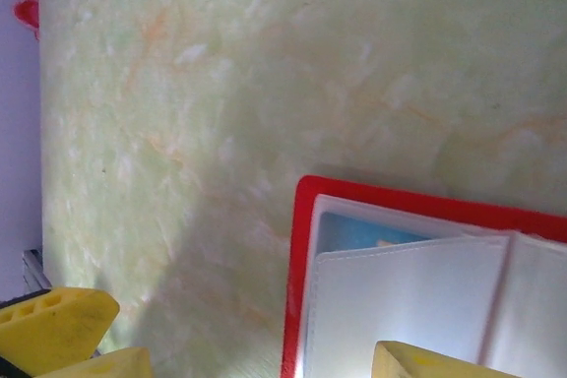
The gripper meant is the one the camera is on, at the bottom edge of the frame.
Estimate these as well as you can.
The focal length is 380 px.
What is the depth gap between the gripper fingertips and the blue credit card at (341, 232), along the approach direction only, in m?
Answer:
The blue credit card at (341, 232) is 0.052 m ahead.
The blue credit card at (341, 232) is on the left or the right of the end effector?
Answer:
For the blue credit card at (341, 232), it's right.
